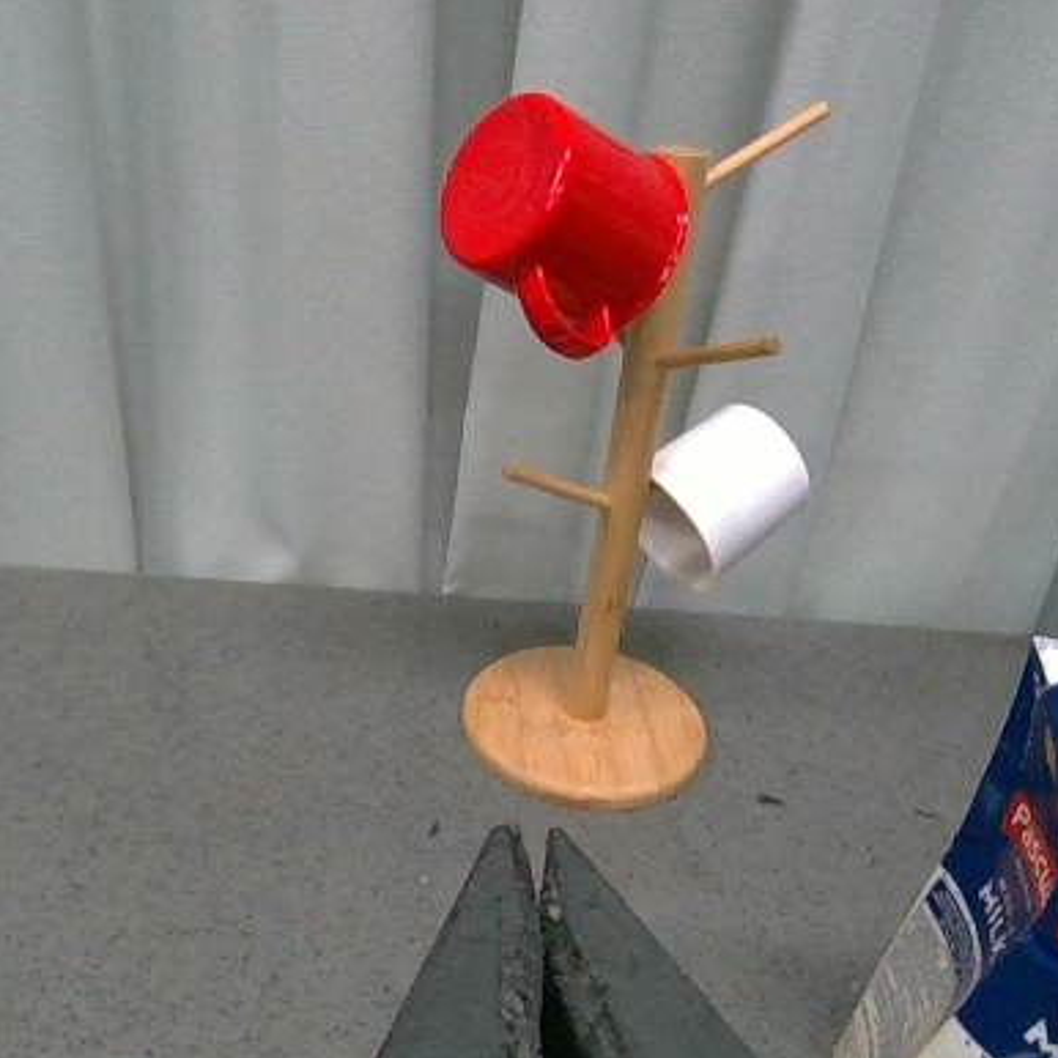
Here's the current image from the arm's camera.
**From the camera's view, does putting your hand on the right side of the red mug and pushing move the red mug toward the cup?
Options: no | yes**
no

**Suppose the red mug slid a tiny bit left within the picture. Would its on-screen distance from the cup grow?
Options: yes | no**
yes

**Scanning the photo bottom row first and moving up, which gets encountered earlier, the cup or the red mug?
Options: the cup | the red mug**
the cup

